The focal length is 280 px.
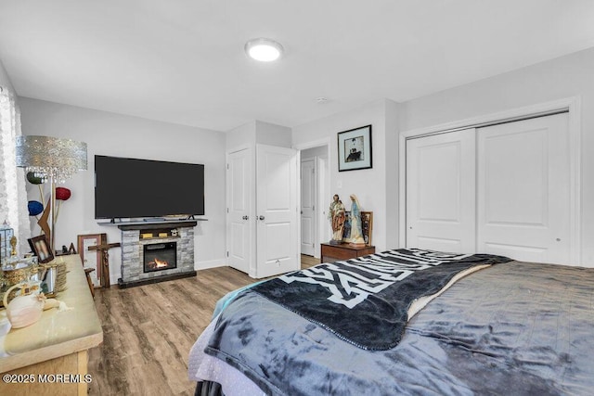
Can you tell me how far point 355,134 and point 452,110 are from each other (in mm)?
1087

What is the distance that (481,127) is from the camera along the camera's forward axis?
2816mm

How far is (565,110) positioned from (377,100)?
1.69 metres

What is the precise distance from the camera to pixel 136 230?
390 centimetres

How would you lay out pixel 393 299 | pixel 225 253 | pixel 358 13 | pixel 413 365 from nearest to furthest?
1. pixel 413 365
2. pixel 393 299
3. pixel 358 13
4. pixel 225 253

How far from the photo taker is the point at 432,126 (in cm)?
313

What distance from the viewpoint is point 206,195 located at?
477 centimetres

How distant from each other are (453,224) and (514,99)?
131cm

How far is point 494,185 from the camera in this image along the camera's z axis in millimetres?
2725

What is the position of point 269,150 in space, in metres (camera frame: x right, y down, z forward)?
(-0.43, -0.74, 4.32)

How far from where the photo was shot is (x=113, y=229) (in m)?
3.92

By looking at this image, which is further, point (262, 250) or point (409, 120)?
point (262, 250)

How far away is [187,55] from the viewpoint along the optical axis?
7.60 feet

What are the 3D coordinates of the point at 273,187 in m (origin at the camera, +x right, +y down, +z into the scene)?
(-0.37, -0.16, 4.41)

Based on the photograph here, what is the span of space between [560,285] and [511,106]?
1.85 meters

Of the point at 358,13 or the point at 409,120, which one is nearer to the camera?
the point at 358,13

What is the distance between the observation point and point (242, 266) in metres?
4.54

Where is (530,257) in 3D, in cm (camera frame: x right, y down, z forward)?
(211, 54, 252)

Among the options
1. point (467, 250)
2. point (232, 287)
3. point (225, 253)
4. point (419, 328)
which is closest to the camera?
point (419, 328)

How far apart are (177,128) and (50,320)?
12.5 ft

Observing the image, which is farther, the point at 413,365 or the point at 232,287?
the point at 232,287

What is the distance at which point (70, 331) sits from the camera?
1.07m

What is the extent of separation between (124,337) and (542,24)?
13.3 ft
